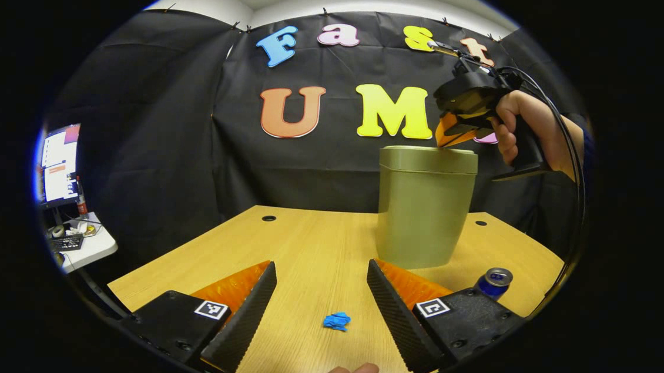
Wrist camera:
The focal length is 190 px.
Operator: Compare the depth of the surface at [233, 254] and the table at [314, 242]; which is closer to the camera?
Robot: the surface at [233, 254]
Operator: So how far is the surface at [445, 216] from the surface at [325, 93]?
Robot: 72 centimetres
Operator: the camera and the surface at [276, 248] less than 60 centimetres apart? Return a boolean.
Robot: true
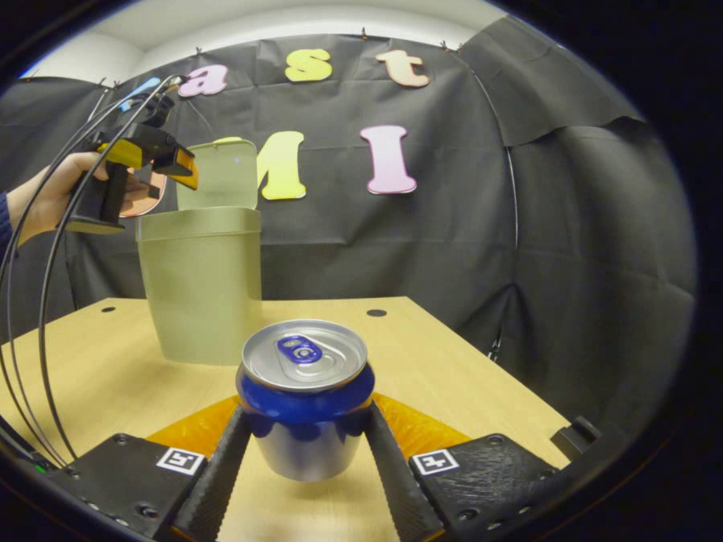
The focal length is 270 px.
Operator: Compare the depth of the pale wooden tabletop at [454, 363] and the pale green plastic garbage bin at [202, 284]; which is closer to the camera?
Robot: the pale green plastic garbage bin
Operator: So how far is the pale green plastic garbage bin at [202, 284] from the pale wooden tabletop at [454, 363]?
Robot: 46 centimetres
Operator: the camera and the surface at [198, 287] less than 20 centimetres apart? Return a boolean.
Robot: false
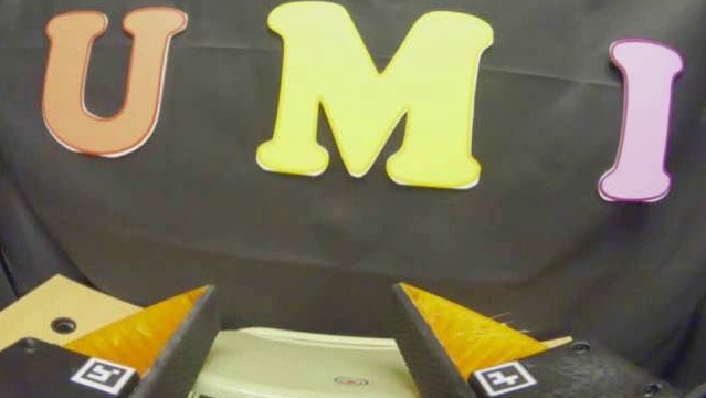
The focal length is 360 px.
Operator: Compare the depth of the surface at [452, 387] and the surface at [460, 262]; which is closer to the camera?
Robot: the surface at [452, 387]
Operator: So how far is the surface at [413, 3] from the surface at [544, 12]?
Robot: 21 centimetres
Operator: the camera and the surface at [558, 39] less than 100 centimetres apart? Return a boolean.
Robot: true
